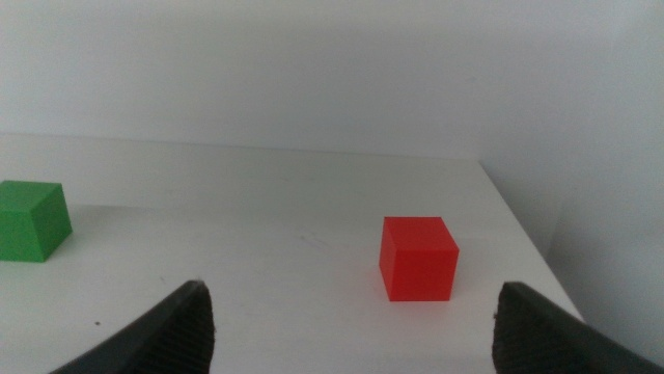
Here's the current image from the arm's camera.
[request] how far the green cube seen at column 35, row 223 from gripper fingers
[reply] 36.2 centimeters in a straight line.
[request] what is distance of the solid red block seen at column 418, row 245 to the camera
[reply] Maybe 35.6 centimeters.
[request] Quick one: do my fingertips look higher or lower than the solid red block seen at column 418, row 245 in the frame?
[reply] In the frame, the fingertips appear lower than the solid red block seen at column 418, row 245.
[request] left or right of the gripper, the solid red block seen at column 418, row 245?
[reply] Looks like right.
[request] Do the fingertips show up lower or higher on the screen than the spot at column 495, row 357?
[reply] The fingertips are higher in the shot.
